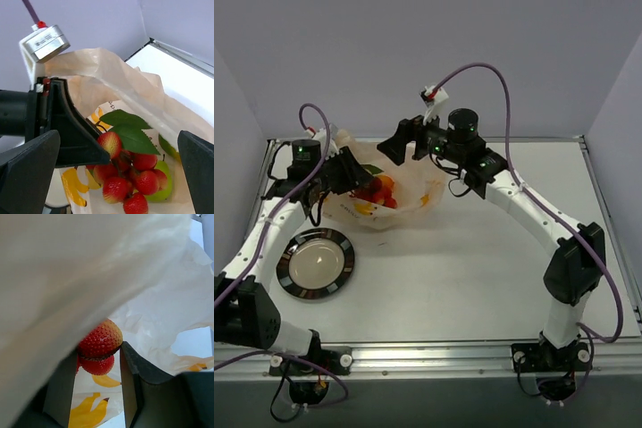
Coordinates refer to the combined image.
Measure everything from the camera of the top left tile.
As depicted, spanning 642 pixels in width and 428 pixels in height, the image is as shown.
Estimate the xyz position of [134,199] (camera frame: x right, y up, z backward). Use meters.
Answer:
(0.040, -0.130, -0.284)

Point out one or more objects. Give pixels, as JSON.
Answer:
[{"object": "yellow-green pear", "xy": [165, 190]}]

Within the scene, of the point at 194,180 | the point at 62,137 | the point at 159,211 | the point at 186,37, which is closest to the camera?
the point at 194,180

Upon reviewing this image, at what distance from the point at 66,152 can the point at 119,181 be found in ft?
0.298

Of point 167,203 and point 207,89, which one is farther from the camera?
point 207,89

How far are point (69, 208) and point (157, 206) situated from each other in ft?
0.645

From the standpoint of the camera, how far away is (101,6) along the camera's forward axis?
24.20 inches

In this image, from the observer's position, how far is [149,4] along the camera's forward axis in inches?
24.93

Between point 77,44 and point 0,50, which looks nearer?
point 0,50

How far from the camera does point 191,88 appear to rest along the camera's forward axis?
552 millimetres

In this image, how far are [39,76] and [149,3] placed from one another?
54.7cm

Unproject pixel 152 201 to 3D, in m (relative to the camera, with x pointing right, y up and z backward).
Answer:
(0.096, -0.197, -0.415)

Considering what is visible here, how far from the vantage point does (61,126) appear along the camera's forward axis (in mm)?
235

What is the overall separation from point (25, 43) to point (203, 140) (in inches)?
7.59

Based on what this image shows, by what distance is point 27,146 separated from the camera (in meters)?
0.109

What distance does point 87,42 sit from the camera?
26.03 inches

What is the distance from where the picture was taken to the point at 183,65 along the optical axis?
60.9 centimetres

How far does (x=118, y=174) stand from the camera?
11.90 inches
